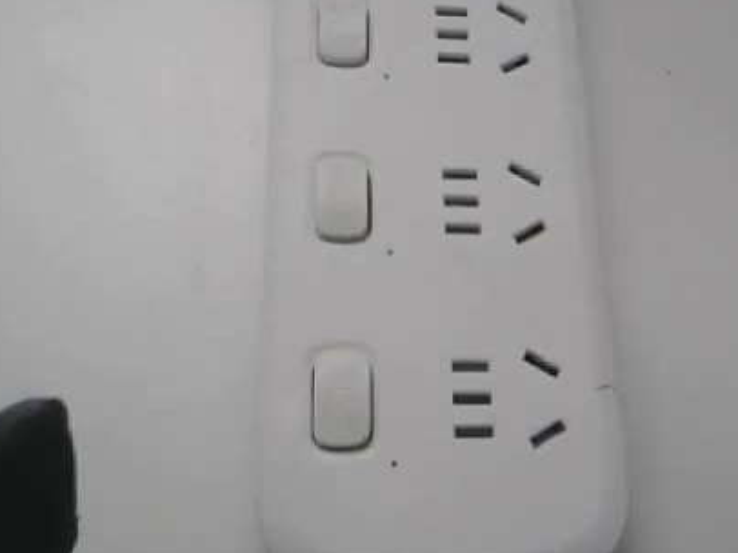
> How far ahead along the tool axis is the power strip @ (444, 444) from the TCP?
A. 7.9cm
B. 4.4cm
B
